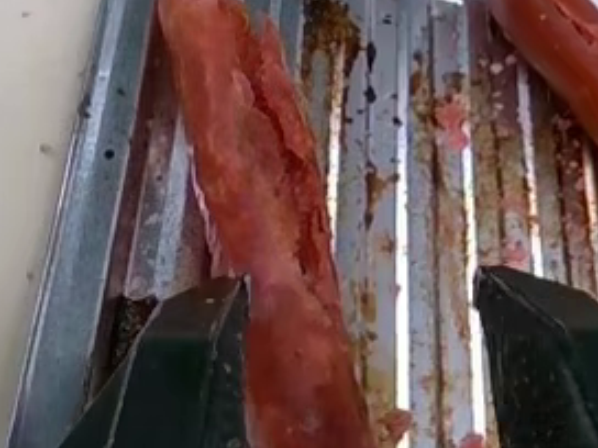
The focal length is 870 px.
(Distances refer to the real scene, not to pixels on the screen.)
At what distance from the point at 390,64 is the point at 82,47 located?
0.06 m

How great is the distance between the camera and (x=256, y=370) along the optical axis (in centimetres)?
11.6

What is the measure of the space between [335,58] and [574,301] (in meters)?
0.09

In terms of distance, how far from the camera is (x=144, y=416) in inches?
2.71

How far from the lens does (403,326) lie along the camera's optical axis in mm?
140

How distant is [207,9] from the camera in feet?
0.47

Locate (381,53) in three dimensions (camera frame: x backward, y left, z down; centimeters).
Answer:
(-16.4, -1.6, -3.2)

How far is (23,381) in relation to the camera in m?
0.11

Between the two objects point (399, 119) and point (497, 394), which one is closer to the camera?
point (497, 394)

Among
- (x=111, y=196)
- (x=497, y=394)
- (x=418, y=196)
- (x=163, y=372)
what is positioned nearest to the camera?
(x=163, y=372)

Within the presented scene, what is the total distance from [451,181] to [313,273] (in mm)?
41

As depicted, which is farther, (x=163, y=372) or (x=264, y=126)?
(x=264, y=126)

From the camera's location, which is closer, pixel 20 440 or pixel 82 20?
pixel 20 440

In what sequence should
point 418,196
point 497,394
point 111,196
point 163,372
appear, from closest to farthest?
1. point 163,372
2. point 497,394
3. point 111,196
4. point 418,196

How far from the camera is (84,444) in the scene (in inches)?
2.63

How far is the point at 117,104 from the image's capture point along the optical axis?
0.14 metres

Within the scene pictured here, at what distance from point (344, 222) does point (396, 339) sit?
0.02m

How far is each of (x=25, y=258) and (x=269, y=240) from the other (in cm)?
3.7

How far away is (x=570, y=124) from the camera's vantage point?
168 mm

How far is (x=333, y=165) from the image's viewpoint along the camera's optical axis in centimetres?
14.9

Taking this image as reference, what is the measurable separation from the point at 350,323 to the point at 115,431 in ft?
0.24

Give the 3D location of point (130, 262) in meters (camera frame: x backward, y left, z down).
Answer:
(-0.129, 0.025, 0.006)

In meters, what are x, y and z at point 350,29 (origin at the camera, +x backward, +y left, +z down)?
(-0.163, -0.010, -0.037)
